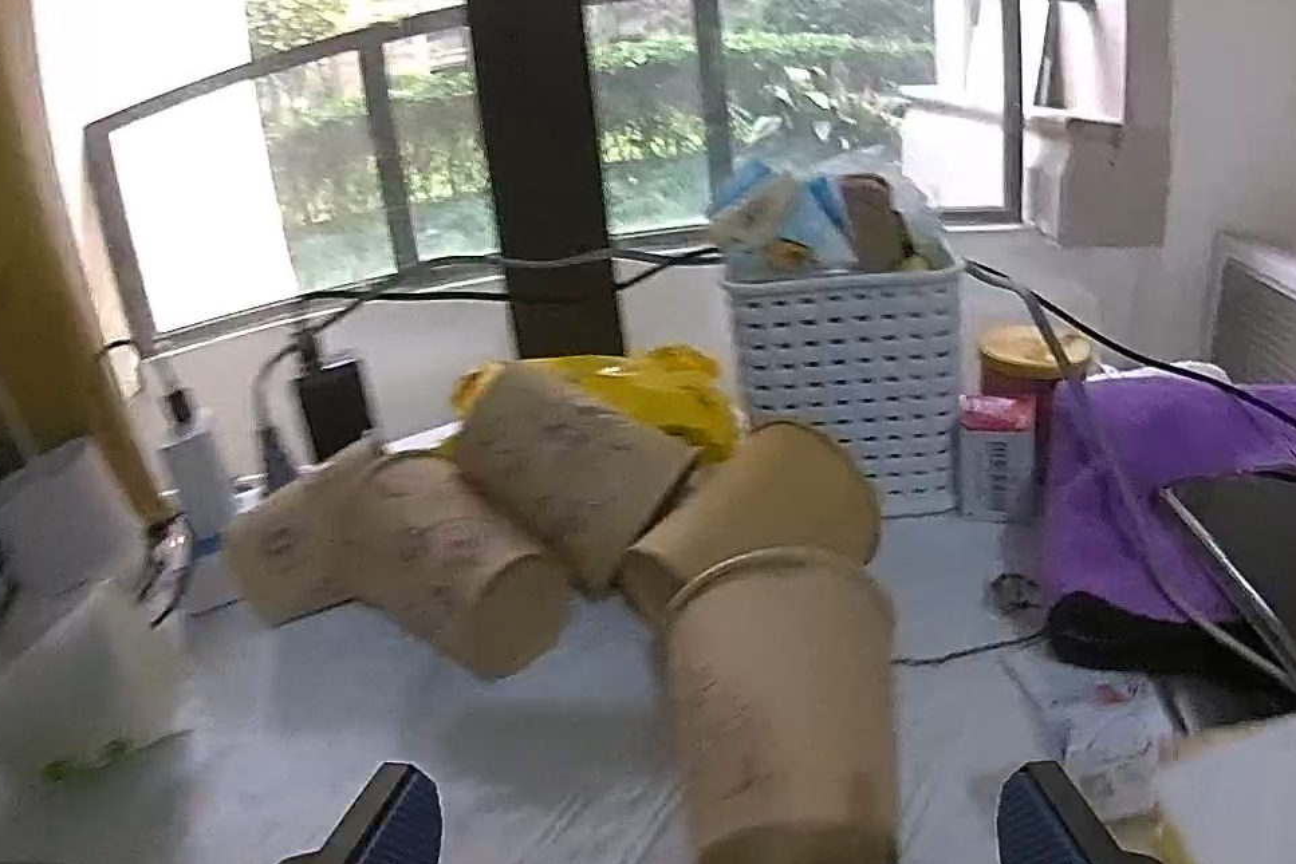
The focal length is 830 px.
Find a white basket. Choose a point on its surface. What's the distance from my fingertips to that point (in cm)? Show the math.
Where the fingertips would meet: pixel (725, 772), depth ≈ 12.9 cm
White basket: pixel (853, 354), depth ≈ 33.2 cm
Ahead = object depth − fingertip depth = 33.2 − 12.9 = 20.3 cm
Right of the fingertips ≈ 5.4 cm
Down from the fingertips ≈ -11.5 cm
Straight-line distance = √(ahead² + right² + down²) = √(20.3² + 5.4² + (-11.5)²) = 23.9 cm
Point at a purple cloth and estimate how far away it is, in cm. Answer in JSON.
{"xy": [1166, 426], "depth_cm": 31.5}
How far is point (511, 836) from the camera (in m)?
0.246
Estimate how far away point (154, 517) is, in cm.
43.1
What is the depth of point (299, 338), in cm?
37.2
